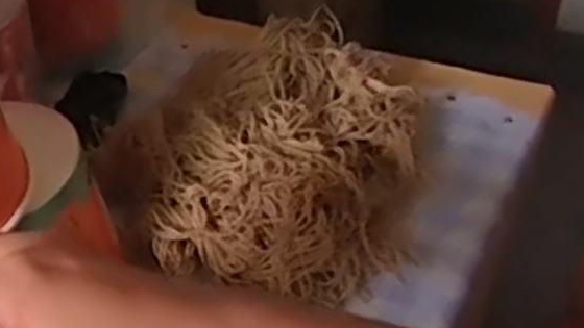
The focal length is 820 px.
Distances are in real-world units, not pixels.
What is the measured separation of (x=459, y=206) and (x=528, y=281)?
44.0cm

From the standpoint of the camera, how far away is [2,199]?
44.8 cm

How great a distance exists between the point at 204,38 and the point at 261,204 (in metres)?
0.333

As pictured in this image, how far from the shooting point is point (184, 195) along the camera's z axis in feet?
1.945

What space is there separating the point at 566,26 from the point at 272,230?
203.5cm

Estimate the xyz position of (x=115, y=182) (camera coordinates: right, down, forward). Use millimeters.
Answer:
(-140, 15, 642)

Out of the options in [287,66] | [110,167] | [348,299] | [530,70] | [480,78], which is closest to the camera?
[348,299]

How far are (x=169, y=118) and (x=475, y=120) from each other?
28.0 cm

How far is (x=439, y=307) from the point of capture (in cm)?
58.9

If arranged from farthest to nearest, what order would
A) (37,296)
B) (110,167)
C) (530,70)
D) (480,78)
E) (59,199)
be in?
1. (530,70)
2. (480,78)
3. (110,167)
4. (59,199)
5. (37,296)

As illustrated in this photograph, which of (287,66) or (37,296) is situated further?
(287,66)

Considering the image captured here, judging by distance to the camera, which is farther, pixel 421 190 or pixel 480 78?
pixel 480 78

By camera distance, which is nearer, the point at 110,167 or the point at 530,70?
the point at 110,167

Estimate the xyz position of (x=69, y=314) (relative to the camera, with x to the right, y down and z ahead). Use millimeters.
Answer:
(-83, 56, 296)

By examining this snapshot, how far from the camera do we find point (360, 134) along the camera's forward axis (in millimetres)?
678

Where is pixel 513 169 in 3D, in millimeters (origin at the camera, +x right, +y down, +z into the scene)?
(181, 5, 697)

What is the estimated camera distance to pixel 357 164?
652 millimetres

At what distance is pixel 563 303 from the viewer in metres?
1.033

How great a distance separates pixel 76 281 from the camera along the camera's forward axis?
0.302m

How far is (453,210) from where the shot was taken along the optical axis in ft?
2.137

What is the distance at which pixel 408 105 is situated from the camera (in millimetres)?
710

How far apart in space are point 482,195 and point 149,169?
0.864ft

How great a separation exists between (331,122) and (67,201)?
264 millimetres
